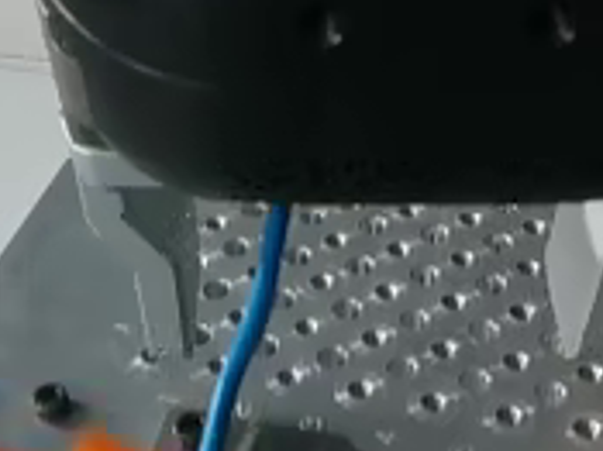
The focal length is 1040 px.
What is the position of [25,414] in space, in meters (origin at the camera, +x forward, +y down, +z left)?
(0.280, 0.051, 0.074)

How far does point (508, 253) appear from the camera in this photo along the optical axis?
1.073ft

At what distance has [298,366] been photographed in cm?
29.2

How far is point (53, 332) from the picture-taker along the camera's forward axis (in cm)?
30.4

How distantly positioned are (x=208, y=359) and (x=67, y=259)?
0.212 ft

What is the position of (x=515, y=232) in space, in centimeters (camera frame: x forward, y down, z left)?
(33.4, 0.2, -6.8)

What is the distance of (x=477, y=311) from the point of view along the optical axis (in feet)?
1.009

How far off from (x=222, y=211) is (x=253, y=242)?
0.062 ft

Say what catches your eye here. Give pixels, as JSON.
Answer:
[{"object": "blue cable", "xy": [246, 345]}]

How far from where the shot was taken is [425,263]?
324 millimetres

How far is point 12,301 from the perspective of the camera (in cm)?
31.4

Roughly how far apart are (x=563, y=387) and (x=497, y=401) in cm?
1.9

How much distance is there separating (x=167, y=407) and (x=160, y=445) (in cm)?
1.5

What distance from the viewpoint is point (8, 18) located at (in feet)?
5.364

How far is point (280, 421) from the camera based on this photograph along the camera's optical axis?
274mm
